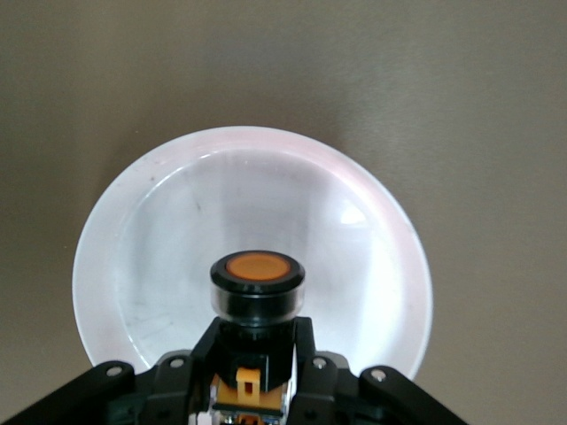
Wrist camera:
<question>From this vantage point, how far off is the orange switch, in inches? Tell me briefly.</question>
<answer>It's roughly 5.2 inches from the lens.</answer>
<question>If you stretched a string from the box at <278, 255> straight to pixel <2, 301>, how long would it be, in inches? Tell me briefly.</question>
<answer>No box in view, so I can't say.</answer>
